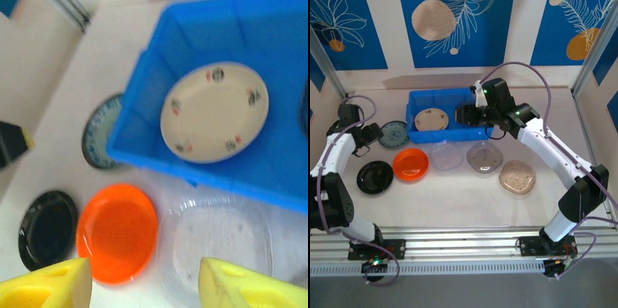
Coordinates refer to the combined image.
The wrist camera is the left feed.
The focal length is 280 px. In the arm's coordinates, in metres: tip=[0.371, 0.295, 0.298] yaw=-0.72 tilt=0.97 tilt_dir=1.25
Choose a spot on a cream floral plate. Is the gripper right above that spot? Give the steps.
Cream floral plate: pixel (214, 110)
Where the gripper would land: (266, 284)
Offset right in the image ≈ -0.031 m
Offset up in the image ≈ 0.232 m
Image right, in the arm's axes = (cos(yaw), sin(yaw)) = (cos(-0.72), sin(-0.72)) = (0.752, -0.659)
Image up, in the arm's axes = (-sin(yaw), cos(yaw)) = (0.659, 0.752)
Move = offset right · image right + offset up · image up = -0.031 · (0.752, -0.659) + 0.232 · (0.659, 0.752) = (0.130, 0.195) m
New position = tip + move = (0.371, 0.295) + (0.130, 0.195) = (0.501, 0.490) m
Length of the move = √(0.130² + 0.195²) = 0.234 m
Lined up (within 0.02 m)? 0.234 ≥ 0.02, so no
